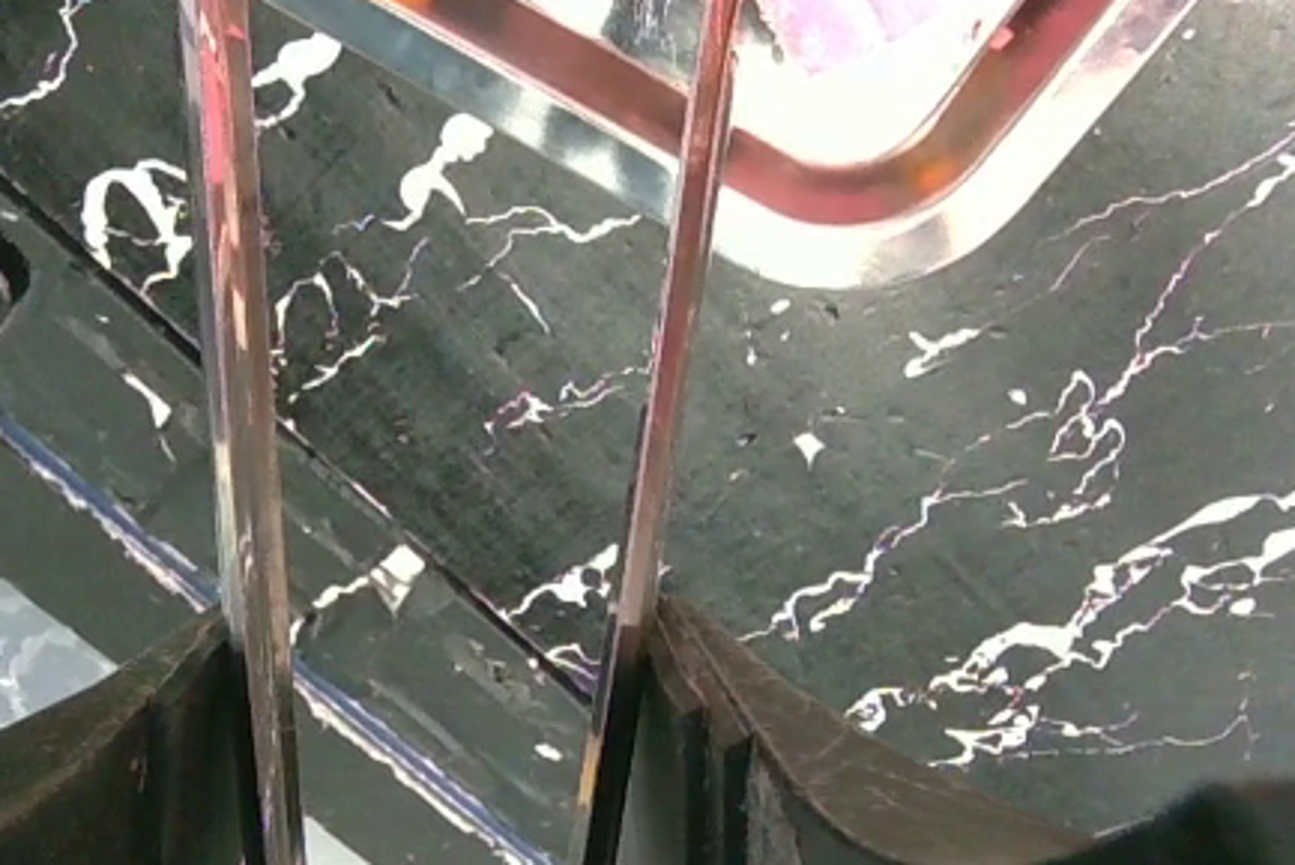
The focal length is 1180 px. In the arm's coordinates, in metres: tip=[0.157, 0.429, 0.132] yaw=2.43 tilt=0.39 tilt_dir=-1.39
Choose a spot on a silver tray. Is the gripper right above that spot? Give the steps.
Silver tray: at (871, 172)
Spot straight below the gripper: (630, 249)
Gap right in the image ≈ 0.044 m
Gap up in the image ≈ 0.023 m
Image right, in the arm's axes = (cos(yaw), sin(yaw)) = (cos(2.43), sin(2.43)) = (-0.757, 0.653)
Image up, in the arm's axes = (-sin(yaw), cos(yaw)) = (-0.653, -0.757)
Move = gap right × image right + gap up × image up = 0.044 × (-0.757, 0.653) + 0.023 × (-0.653, -0.757) = (-0.048, 0.011) m
Target = tip + move = (0.157, 0.429) + (-0.048, 0.011) = (0.109, 0.440) m
Length of the move = √((-0.048)² + 0.011²) = 0.049 m
Lined up (within 0.02 m)? 0.049 ≥ 0.02, so no
